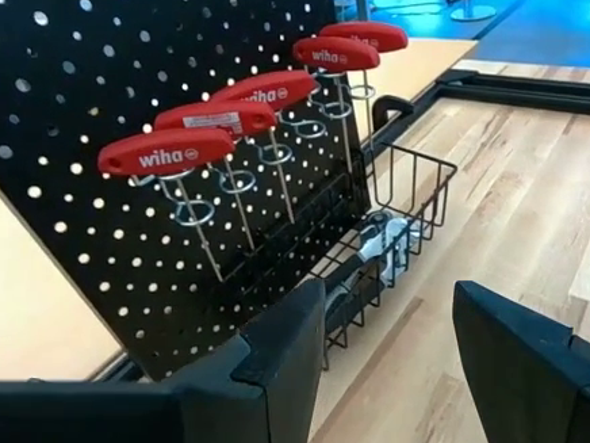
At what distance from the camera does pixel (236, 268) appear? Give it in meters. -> Roughly 0.397 meters
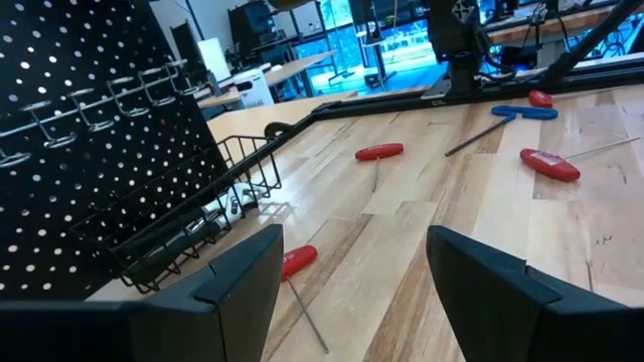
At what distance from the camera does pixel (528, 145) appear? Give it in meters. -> Roughly 0.428 meters
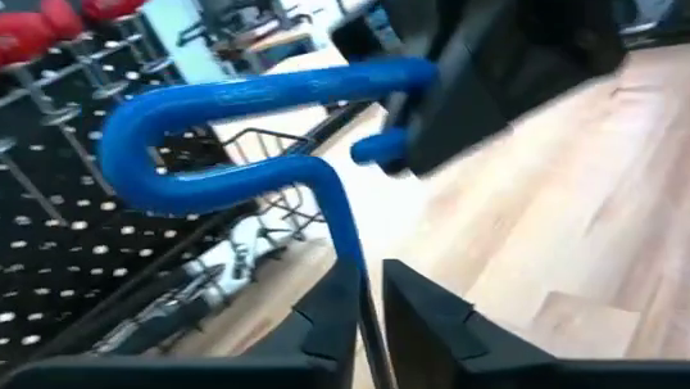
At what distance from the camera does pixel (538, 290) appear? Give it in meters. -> Roughly 0.246 meters
